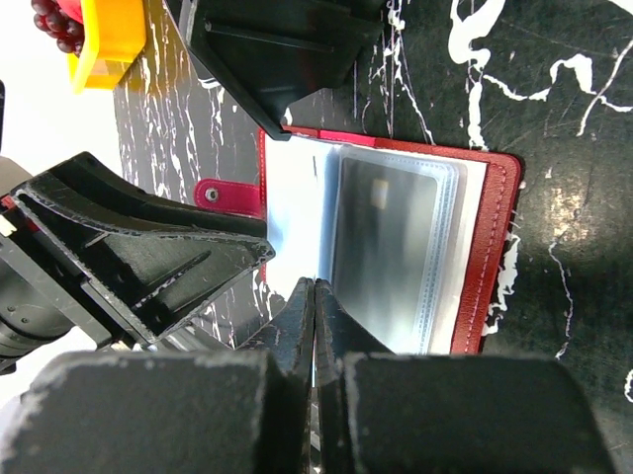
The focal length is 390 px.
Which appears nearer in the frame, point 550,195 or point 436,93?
point 550,195

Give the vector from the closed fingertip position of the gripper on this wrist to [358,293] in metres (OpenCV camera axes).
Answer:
(0.020, 0.006, 0.035)

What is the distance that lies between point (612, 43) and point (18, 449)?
5.35 inches

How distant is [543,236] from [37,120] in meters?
0.745

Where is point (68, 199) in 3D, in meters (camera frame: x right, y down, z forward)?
(-0.119, -0.020, 0.181)

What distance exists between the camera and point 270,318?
27.4 centimetres

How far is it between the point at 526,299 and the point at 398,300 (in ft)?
0.171

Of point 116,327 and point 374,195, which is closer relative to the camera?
point 374,195

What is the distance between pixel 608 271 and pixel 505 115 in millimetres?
55

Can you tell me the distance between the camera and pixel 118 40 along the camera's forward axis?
1.375 ft

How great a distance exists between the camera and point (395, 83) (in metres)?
0.156

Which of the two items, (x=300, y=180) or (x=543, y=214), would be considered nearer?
(x=543, y=214)

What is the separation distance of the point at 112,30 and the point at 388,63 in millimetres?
388

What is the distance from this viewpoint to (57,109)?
0.628 metres

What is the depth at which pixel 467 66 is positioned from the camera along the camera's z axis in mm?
130

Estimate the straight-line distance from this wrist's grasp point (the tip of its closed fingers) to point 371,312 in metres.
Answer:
0.041

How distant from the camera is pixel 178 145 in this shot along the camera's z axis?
15.50 inches

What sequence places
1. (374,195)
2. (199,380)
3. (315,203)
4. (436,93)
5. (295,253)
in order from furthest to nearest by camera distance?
(295,253), (315,203), (374,195), (436,93), (199,380)

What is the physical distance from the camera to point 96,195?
20.9 cm

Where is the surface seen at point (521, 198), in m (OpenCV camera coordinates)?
(0.063, -0.013, 0.121)

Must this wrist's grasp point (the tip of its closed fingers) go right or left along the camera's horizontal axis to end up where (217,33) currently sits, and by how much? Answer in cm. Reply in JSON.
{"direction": "left", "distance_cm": 3.1}

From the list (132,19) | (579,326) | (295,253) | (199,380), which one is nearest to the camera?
(199,380)

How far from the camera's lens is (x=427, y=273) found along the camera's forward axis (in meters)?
0.149

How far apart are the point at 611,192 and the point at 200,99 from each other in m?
0.310

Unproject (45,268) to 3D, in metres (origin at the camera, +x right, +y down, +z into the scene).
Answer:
(-0.133, 0.013, 0.184)

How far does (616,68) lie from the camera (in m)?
0.097

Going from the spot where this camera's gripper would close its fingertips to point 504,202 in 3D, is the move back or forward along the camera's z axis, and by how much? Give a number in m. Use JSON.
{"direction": "back", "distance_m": 0.026}
